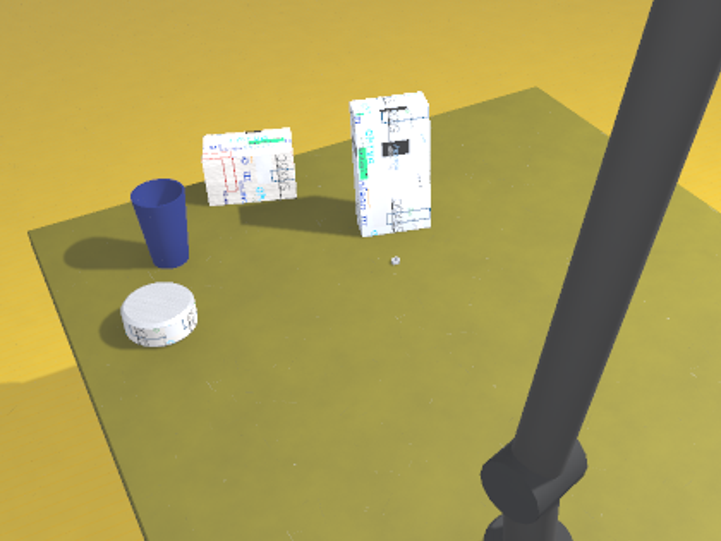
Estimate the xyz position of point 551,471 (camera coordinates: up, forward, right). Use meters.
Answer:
(-0.155, 0.775, 0.148)

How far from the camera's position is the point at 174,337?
1.147m

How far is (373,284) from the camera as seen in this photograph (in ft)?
4.025

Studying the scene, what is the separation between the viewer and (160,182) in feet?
4.136

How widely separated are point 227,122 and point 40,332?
3.150 ft

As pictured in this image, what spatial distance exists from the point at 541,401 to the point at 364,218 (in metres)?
0.600

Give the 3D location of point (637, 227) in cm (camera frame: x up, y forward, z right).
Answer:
(2.6, 59.6, 16.4)

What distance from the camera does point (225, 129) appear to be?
112.28 inches

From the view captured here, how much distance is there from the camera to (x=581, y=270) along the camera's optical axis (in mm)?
637

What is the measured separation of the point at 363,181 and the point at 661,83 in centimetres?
74.4

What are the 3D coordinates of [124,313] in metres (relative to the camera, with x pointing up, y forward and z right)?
(-0.049, 1.151, -0.271)

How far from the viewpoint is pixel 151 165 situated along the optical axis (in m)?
2.712

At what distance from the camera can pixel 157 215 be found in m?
1.216

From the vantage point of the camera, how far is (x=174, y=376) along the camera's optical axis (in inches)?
43.75

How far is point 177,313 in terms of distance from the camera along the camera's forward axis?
45.08 inches

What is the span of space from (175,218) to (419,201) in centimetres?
30.9
